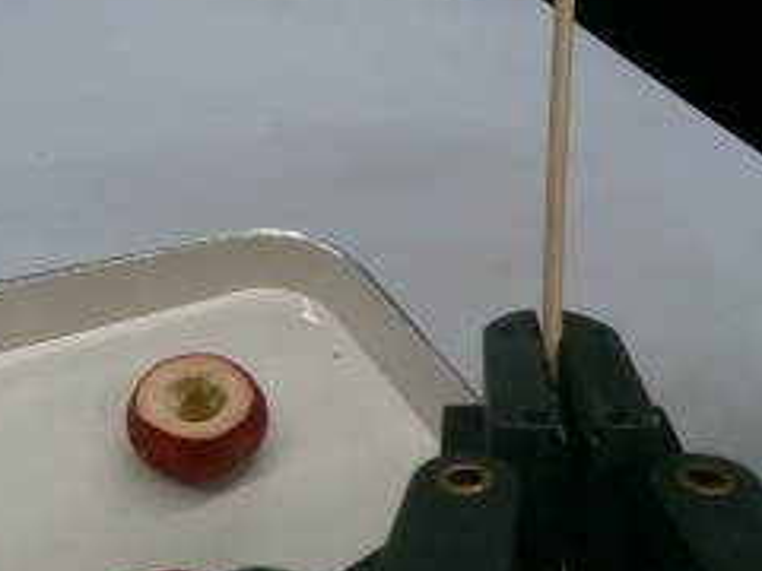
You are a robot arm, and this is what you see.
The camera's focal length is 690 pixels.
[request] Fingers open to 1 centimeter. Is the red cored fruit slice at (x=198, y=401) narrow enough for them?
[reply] no
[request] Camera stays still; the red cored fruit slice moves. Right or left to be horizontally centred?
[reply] right
